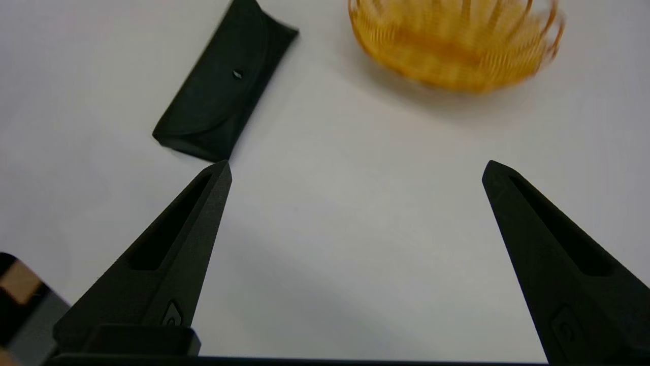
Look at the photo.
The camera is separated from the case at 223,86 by 12 in.
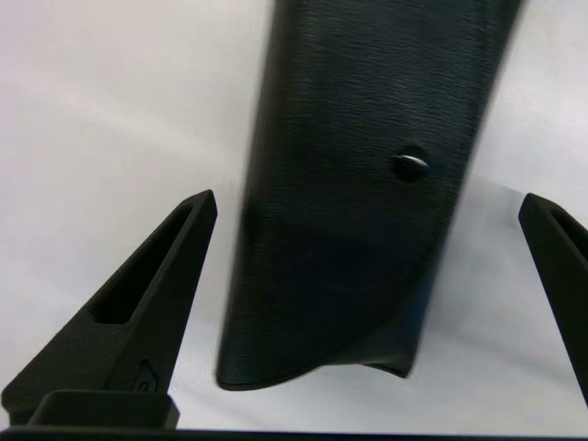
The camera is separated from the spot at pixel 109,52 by 7 in.
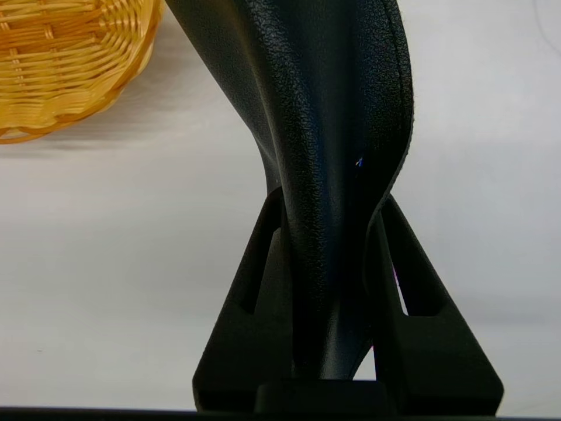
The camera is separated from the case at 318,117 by 4 in.
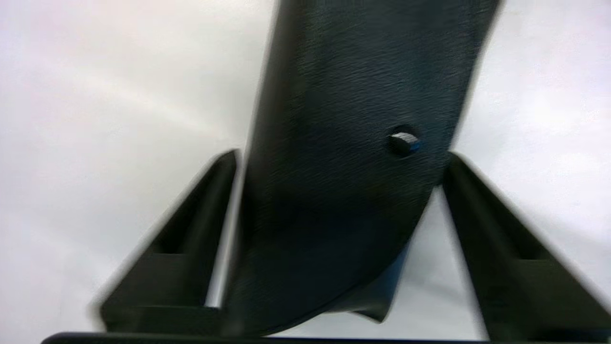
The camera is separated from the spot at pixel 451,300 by 6 in.
